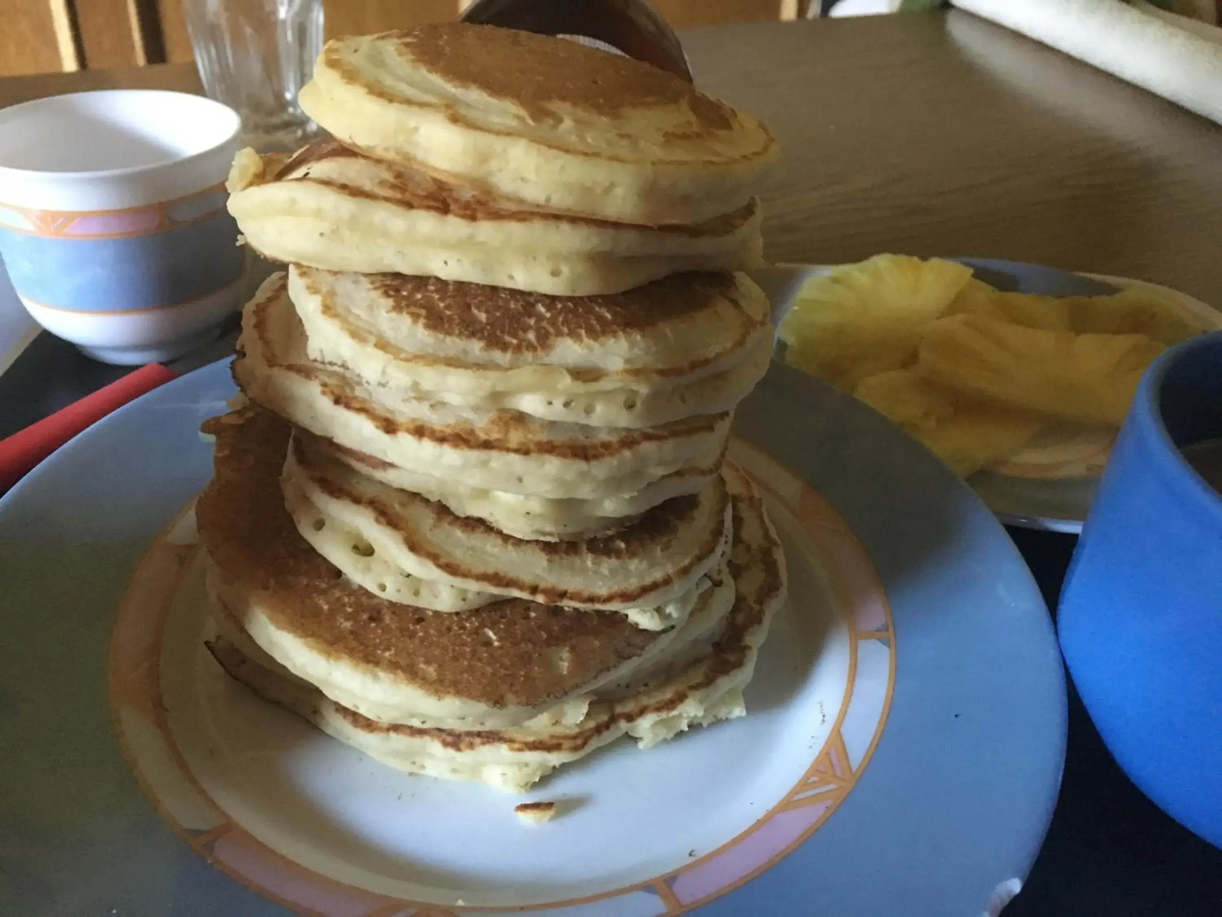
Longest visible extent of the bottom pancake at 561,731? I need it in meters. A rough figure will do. ~0.12 m
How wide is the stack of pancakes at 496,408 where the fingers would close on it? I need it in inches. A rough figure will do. ~4 in
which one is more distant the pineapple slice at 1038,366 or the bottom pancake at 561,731 The pineapple slice
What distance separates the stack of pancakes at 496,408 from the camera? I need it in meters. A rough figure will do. ~0.28 m
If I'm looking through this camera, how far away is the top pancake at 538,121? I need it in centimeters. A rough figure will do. ~27 cm
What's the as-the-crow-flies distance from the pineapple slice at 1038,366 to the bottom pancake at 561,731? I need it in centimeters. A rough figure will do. ~18 cm
